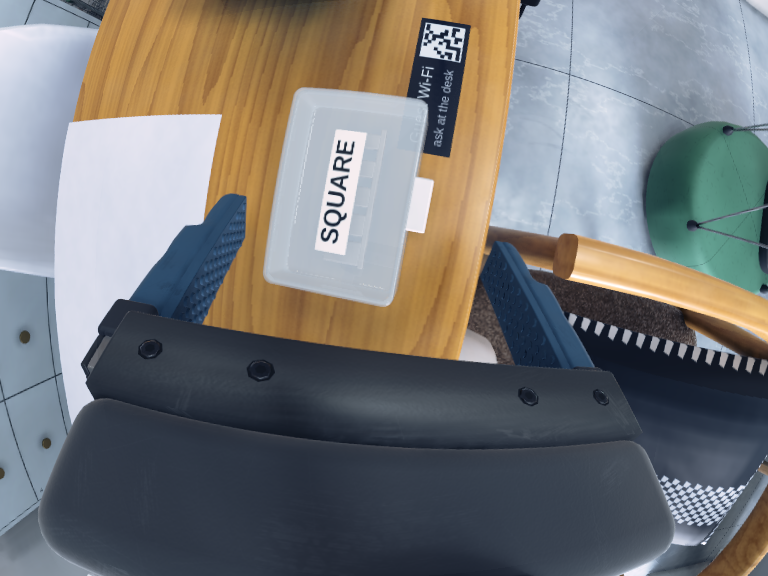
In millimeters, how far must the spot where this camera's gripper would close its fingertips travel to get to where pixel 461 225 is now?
94

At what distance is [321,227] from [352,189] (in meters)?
0.03

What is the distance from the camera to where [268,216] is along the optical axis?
0.24m

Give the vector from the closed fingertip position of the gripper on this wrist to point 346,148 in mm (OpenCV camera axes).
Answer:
(-16, -57, 43)

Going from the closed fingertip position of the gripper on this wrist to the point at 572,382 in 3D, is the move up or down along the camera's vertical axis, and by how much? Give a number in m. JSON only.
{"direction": "down", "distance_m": 0.042}

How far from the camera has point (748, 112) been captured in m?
0.74

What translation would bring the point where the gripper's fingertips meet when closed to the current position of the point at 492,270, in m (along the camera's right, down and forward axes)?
(0.052, 0.014, 0.001)

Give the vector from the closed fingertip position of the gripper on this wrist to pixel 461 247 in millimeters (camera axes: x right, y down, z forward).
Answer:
(54, -4, 77)

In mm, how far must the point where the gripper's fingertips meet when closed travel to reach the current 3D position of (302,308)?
115

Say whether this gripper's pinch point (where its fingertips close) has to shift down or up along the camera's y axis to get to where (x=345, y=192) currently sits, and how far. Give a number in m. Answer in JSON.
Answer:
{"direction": "up", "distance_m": 0.032}

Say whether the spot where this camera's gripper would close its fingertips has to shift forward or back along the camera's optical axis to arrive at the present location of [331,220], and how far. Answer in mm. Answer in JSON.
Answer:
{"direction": "forward", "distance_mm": 51}

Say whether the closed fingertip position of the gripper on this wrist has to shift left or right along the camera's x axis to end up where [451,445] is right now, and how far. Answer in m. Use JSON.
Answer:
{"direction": "right", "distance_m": 0.016}

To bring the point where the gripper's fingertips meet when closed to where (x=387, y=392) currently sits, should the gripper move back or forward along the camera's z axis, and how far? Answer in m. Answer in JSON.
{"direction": "back", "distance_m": 0.090}

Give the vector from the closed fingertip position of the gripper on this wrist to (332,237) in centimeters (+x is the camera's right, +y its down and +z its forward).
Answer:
(-2.4, -0.7, 5.3)

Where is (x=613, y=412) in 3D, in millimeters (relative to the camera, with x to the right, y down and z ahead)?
(51, 27, 67)

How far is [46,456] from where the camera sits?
0.70m

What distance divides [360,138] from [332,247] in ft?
0.21

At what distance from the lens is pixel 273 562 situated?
34 mm

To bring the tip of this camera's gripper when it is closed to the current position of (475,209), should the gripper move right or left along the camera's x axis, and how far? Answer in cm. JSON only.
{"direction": "right", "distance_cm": 6.3}

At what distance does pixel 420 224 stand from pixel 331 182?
0.180 ft
